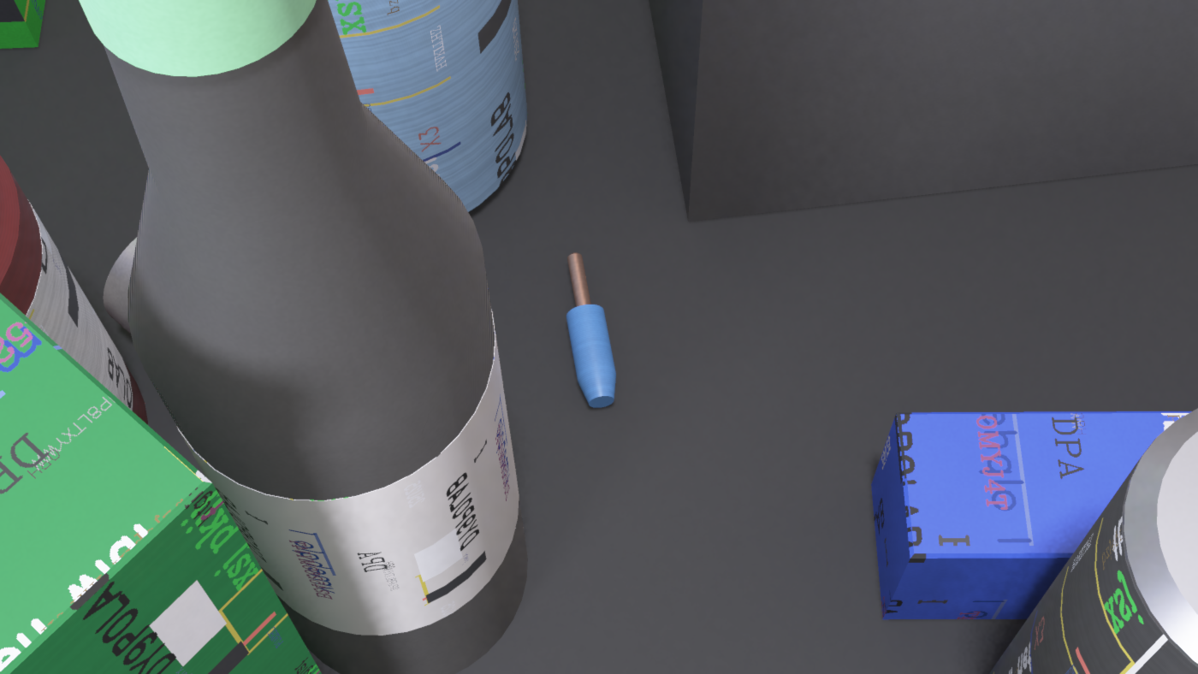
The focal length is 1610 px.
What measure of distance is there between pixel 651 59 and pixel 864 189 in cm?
7.6

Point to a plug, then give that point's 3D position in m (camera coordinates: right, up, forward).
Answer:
(590, 340), at (-0.002, -0.001, 0.410)

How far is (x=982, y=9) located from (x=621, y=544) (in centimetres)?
15.3

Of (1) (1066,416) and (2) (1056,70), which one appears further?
(2) (1056,70)

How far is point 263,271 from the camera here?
0.23 meters

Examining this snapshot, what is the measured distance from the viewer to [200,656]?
0.864 feet

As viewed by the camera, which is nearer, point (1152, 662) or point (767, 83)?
point (1152, 662)

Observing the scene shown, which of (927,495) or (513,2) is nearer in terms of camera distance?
(927,495)

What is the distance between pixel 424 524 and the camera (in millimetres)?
299

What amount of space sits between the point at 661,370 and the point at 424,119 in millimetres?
89

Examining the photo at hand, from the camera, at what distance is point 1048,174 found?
0.44 meters

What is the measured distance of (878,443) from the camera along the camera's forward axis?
40.6 centimetres

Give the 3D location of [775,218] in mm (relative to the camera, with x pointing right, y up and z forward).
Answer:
(48, 32, 438)

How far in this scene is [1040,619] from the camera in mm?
311

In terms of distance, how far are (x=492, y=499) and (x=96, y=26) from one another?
0.15 metres

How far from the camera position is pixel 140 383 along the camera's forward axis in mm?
417

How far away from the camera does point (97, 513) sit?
0.746 ft

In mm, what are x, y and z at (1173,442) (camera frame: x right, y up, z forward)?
(93, -17, 261)
